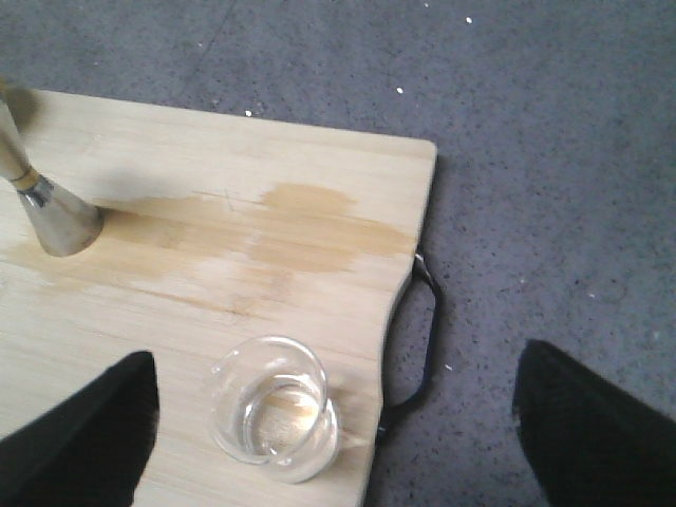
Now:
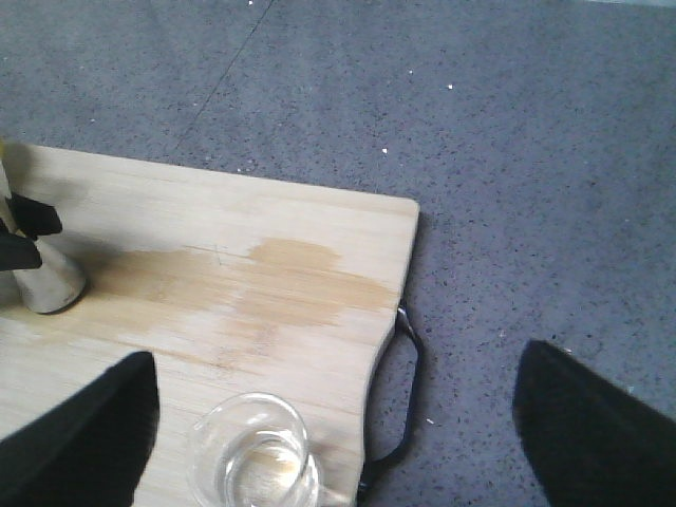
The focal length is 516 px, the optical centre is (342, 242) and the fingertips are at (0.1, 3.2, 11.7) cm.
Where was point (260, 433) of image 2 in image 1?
[278, 377]
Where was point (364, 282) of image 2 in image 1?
[381, 228]
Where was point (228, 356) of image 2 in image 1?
[243, 302]
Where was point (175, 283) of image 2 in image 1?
[187, 230]
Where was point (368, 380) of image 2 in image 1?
[385, 327]
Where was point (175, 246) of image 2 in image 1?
[186, 192]
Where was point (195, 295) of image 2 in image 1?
[208, 241]
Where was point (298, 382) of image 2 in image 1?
[314, 329]
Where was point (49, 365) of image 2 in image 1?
[65, 313]
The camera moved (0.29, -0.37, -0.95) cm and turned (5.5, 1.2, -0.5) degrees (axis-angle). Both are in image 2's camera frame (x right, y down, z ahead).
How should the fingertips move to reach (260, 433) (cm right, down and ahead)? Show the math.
In image 1: (278, 377)
Lens distortion: small
Corrected for the turn = (278, 377) rotated by (-5.5, -1.2, 0.5) degrees = (263, 431)
Disparity in x = 263 − 260 = 3 px, too small to triangulate
Depth by eye ≈ 26.7 cm
Right of the camera = (x − centre x) × depth / focal length = (260 − 342) × 26.7 / 516 = -4.2 cm
Down from the camera = (y − centre y) × depth / focal length = (433 − 242) × 26.7 / 516 = 9.9 cm
From the fingertips = (right, down, depth) − fingertips = (-4.2, 9.9, 26.7) − (0.1, 3.2, 11.7) = (-4.3, 6.7, 15.0) cm
Between the fingers? no
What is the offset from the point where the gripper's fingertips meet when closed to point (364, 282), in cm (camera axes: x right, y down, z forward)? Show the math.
In image 1: (381, 228)
Lens distortion: small
Corrected for the turn = (381, 228) rotated by (-5.5, -1.2, 0.5) degrees = (370, 278)
Disparity in x = 370 − 364 = 6 px, too small to triangulate
Depth by eye ≈ 32.3 cm
Right of the camera = (x − centre x) × depth / focal length = (364 − 342) × 32.3 / 516 = 1.4 cm
Down from the camera = (y − centre y) × depth / focal length = (282 − 242) × 32.3 / 516 = 2.5 cm
From the fingertips = (right, down, depth) − fingertips = (1.4, 2.5, 32.3) − (0.1, 3.2, 11.7) = (1.3, -0.7, 20.6) cm
Between the fingers? no
